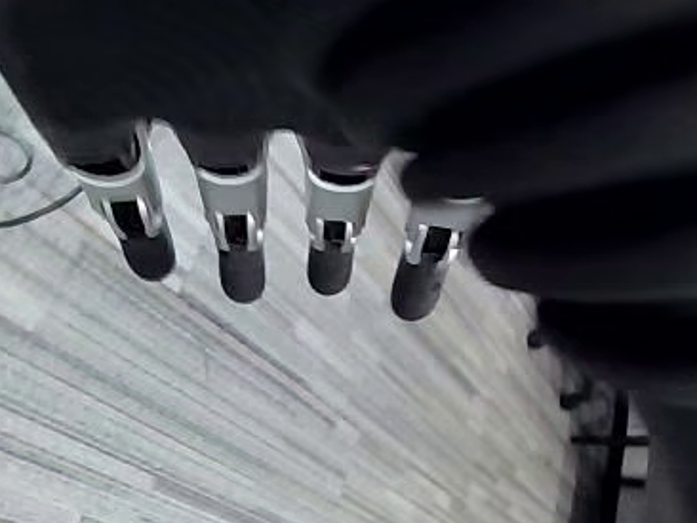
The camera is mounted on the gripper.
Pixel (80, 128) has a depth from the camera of 89 mm.
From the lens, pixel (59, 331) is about 679 mm away.
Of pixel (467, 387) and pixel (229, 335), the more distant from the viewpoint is pixel (467, 387).
